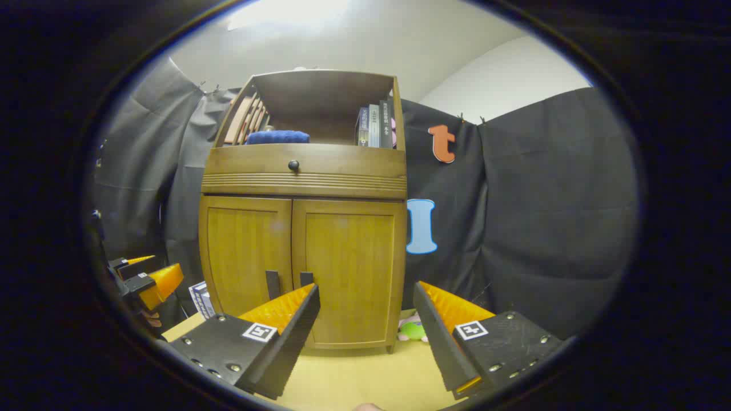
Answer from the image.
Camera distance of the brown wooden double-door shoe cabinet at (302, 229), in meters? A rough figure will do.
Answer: roughly 0.40 m
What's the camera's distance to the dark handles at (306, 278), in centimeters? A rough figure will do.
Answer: roughly 38 cm
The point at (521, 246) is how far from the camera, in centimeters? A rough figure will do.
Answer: roughly 71 cm
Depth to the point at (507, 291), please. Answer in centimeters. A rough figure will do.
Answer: roughly 72 cm
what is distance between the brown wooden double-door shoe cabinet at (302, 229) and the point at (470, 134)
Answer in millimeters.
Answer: roughly 1305 mm
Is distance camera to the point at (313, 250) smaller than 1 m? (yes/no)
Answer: yes
